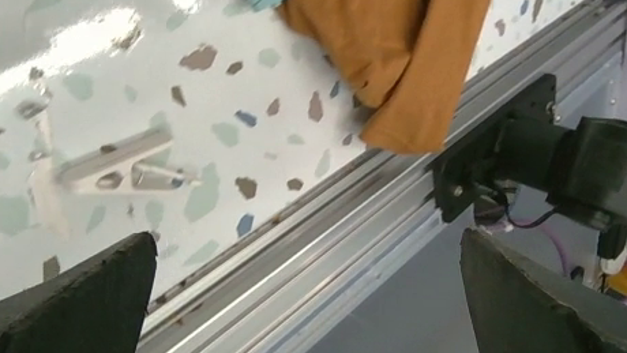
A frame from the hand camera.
- If the fingertips moved straight toward the clip located at (119,169) and could travel 0.2 m, would they fall short of it? Yes or no?
= No
- Left or right: which way does the clip located at (119,169) travel to reach the orange-brown cloth located at (398,19) in this shot?
= right
- If the gripper were moved 0.09 m forward, would its fingertips stop short of the orange-brown cloth located at (398,19)? Yes or no?
= Yes
- Assuming the clip located at (119,169) stays put, should the orange-brown cloth located at (398,19) be carried down or up in the picture to reach it?
= down
